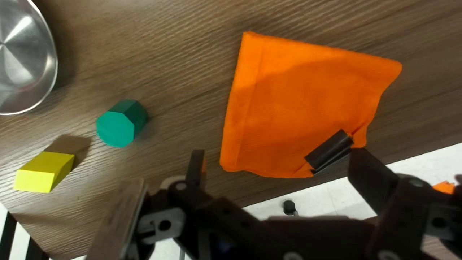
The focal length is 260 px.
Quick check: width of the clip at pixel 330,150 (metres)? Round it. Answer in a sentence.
The clip at pixel 330,150 measures 0.03 m across.
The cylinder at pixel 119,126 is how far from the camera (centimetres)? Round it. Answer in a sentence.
The distance between the lens and the cylinder at pixel 119,126 is 26 cm.
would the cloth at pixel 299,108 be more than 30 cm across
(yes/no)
no
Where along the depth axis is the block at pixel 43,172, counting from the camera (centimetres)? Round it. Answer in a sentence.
The block at pixel 43,172 is at a depth of 28 cm.
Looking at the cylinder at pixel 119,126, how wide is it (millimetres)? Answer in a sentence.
The cylinder at pixel 119,126 measures 36 mm across.
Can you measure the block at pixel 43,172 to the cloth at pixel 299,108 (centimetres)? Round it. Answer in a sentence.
The actual distance between the block at pixel 43,172 and the cloth at pixel 299,108 is close to 28 cm.
